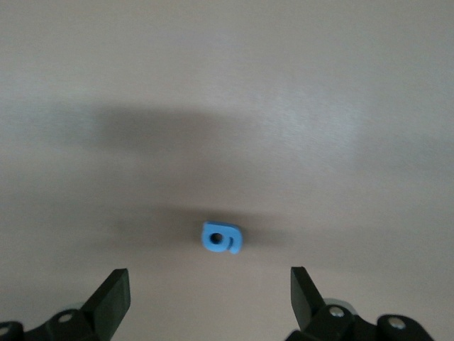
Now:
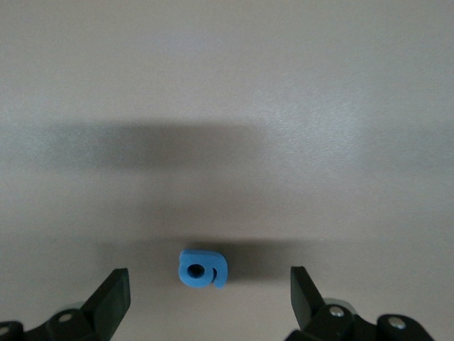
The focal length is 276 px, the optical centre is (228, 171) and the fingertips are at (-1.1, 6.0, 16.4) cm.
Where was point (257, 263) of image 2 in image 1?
[266, 236]
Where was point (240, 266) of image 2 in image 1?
[252, 237]
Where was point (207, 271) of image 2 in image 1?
[225, 238]
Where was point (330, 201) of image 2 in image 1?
[328, 191]
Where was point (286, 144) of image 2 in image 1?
[296, 142]
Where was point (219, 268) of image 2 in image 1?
[235, 237]
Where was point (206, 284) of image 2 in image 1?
[223, 249]
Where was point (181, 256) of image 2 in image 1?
[205, 226]
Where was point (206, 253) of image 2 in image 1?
[225, 224]
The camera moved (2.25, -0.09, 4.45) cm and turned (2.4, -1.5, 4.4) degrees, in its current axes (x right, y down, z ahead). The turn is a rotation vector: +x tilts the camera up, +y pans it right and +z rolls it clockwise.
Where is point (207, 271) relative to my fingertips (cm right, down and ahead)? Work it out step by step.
Same point in image 1: (225, 238)
Lens distortion: small
Without the rotation = (225, 238) rotated by (-2.4, 1.5, -4.4) degrees = (238, 250)
Disparity in x = 238 - 207 = 31 px
Pixels from centre = 238 - 228 = 10 px
Depth = (focal length × move right - pixels from centre × move ahead) / disparity = (276 × 2.25 - 10 × 4.45) / 31 = (621 - 44.5) / 31 = 576.5 / 31 = 18.6 cm
Right of the camera = (x - centre x) × depth / focal length = (207 - 228) × 18.6 / 276 = -1.4 cm
Down from the camera = (y - centre y) × depth / focal length = (271 - 171) × 18.6 / 276 = 6.7 cm
From the fingertips = (right, down, depth) - fingertips = (-1.4, 6.7, 18.6) - (-1.1, 6.0, 16.4) = (-0.3, 0.7, 2.2) cm
Between the fingers? no
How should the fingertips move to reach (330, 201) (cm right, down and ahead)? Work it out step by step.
Same point in image 1: (328, 191)
Lens distortion: small
Without the rotation = (328, 191) rotated by (-2.4, 1.5, -4.4) degrees = (338, 195)
Disparity in x = 338 - 330 = 8 px, too small to triangulate
Depth ≈ 18.7 cm
Right of the camera = (x - centre x) × depth / focal length = (330 - 228) × 18.7 / 276 = 6.9 cm
Down from the camera = (y - centre y) × depth / focal length = (201 - 171) × 18.7 / 276 = 2.0 cm
From the fingertips = (right, down, depth) - fingertips = (6.9, 2.0, 18.7) - (-1.1, 6.0, 16.4) = (8.0, -4.0, 2.3) cm
Between the fingers? no
